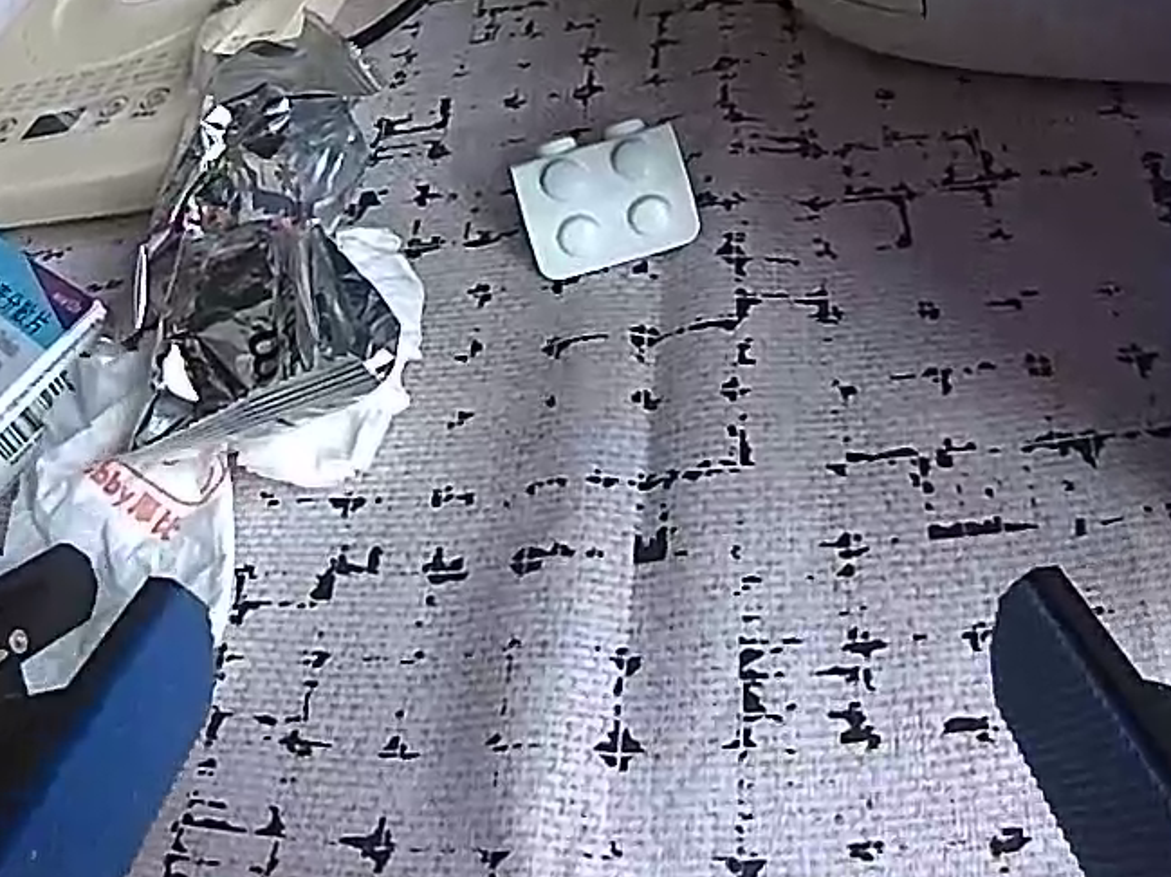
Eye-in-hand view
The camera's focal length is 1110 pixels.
Which direction, left or right, would a camera pan that heads toward the wrapper?
A: left
B: right
Answer: A
If you reflected this image in a mirror held along its bottom edge, would the reflection show the white blister pack to the right or left of the wrapper?
A: left
B: right
Answer: B
